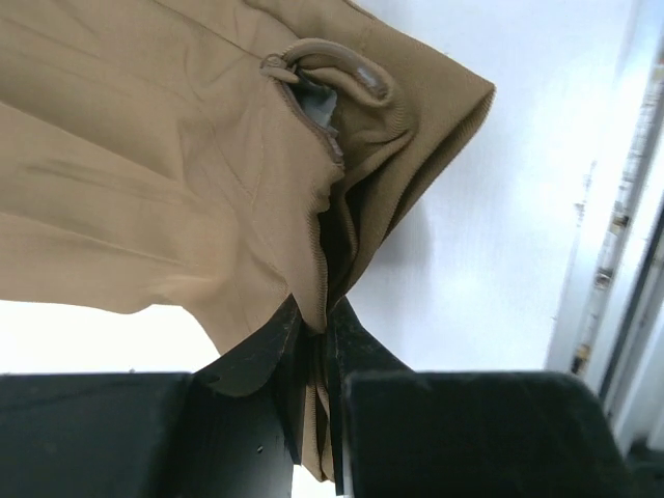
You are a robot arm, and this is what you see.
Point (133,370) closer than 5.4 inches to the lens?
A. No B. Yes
A
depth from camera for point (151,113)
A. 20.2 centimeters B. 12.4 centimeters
A
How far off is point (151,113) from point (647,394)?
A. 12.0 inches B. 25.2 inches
A
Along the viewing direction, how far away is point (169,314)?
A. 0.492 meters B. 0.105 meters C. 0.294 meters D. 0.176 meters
C
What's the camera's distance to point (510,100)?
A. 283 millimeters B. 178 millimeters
B
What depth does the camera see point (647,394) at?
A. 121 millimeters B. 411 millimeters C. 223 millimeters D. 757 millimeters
C
